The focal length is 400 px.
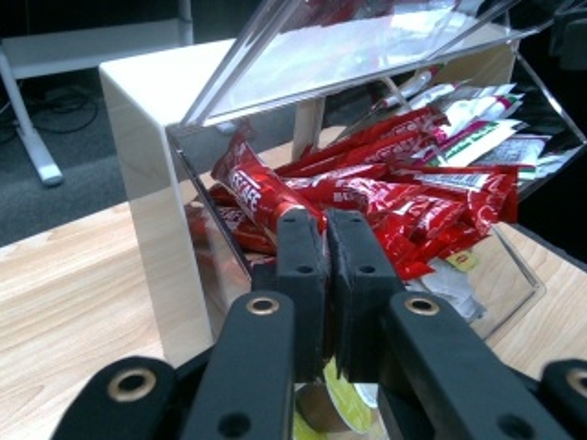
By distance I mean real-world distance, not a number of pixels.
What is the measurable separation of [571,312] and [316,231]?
0.44 m

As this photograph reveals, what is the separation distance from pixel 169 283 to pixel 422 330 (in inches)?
6.99

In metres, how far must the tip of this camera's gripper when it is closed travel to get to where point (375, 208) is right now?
0.02

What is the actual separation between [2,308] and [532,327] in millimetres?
508

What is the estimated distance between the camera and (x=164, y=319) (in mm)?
273

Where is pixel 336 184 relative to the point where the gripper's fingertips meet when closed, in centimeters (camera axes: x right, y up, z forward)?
(0.9, 2.0, 2.0)

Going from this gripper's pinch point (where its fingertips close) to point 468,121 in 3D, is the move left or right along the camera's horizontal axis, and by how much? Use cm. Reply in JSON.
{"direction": "right", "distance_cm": 9.7}

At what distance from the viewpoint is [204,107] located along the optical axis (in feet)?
0.43

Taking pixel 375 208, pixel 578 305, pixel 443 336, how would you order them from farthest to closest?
1. pixel 578 305
2. pixel 375 208
3. pixel 443 336

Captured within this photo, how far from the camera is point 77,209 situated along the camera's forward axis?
136.4 cm

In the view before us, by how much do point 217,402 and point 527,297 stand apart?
13.57 inches

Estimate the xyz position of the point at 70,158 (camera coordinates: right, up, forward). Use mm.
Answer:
(-898, 248, 1564)

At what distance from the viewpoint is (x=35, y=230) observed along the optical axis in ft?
4.19

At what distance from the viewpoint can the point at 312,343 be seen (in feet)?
0.26

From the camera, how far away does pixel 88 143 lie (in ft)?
5.43

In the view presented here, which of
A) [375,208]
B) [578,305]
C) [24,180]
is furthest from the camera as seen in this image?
[24,180]

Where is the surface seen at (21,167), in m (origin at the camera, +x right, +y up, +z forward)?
(-1.054, 0.202, 1.492)

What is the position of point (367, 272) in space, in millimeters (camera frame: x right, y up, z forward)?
(15, -11, 82)

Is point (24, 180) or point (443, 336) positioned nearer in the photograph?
point (443, 336)

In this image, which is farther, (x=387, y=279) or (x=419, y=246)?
(x=419, y=246)

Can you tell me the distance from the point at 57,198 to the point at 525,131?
149.5cm

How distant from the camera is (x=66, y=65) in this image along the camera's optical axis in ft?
5.17

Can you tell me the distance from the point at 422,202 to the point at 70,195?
1518mm

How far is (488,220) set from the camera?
170 millimetres

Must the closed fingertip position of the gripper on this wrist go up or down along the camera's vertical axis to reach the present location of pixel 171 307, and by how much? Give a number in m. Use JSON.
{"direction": "down", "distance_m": 0.045}

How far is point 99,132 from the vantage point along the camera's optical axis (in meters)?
1.73
